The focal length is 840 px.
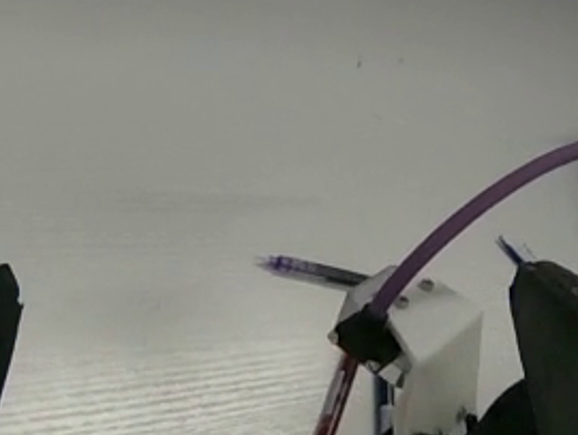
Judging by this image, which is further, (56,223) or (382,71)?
(382,71)

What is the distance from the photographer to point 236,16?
620mm

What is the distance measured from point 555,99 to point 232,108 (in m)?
0.324

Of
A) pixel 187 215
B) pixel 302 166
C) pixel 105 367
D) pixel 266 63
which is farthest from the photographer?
pixel 266 63

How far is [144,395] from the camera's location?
0.433 meters

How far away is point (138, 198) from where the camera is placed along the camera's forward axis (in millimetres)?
497

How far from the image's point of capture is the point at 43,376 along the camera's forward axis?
416 millimetres

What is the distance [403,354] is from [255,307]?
183 mm

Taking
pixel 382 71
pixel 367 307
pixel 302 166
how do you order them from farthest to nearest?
pixel 382 71 → pixel 302 166 → pixel 367 307

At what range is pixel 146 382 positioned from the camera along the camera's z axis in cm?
43.7

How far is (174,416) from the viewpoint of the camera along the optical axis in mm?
433

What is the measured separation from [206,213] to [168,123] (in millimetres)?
69

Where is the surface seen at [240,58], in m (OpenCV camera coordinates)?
(-0.035, -0.114, 0.598)

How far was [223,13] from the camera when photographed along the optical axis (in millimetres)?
616

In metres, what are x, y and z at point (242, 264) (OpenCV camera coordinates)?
(-0.027, 0.028, 0.502)

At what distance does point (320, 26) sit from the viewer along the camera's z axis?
0.654 metres

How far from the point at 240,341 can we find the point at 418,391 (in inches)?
6.92

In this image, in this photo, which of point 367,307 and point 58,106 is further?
point 58,106

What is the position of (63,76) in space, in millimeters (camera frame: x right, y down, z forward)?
(-142, -89, 523)

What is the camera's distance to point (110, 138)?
0.512 m

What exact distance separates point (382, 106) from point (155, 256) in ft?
0.779

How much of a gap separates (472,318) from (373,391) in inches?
6.96
